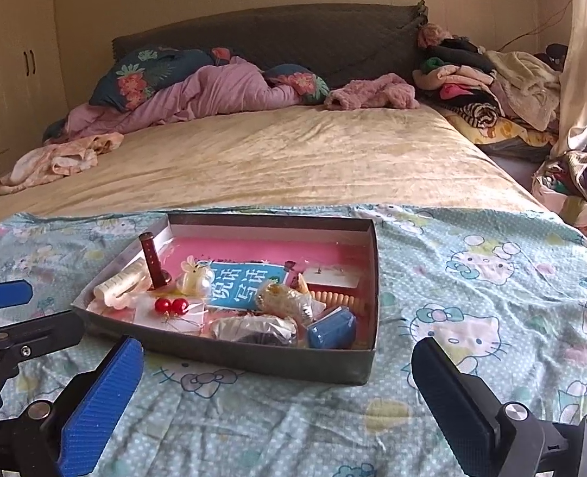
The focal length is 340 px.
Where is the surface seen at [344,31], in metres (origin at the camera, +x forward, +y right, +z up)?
(1.697, 0.313, 1.231)

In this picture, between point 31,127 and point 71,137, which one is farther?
point 31,127

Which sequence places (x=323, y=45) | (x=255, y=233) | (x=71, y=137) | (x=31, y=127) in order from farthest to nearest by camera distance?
1. (x=31, y=127)
2. (x=323, y=45)
3. (x=71, y=137)
4. (x=255, y=233)

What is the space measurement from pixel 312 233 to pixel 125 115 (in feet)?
4.423

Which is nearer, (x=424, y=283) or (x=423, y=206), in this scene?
(x=424, y=283)

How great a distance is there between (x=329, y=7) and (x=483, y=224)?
1918 mm

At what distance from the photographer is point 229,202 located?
0.578m

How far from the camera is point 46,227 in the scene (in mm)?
548

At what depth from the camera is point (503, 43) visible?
5.474 ft

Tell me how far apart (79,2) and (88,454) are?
3.179 meters

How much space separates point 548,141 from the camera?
1.236m

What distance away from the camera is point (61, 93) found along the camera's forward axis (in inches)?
86.50

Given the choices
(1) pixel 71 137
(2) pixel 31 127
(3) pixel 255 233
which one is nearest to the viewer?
(3) pixel 255 233

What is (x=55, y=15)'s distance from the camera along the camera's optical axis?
1842 mm

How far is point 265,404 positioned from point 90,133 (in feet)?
5.020

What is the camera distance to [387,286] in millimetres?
351

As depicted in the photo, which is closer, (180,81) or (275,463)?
(275,463)

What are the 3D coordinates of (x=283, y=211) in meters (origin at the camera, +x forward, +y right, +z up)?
(0.526, -0.016, 0.042)

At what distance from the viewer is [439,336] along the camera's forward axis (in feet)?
0.910

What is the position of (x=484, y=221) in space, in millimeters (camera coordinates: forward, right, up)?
(445, 288, 27)

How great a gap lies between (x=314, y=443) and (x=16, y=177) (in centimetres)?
125.4

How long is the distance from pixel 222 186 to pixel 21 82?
8.121 ft

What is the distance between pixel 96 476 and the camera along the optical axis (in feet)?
0.562
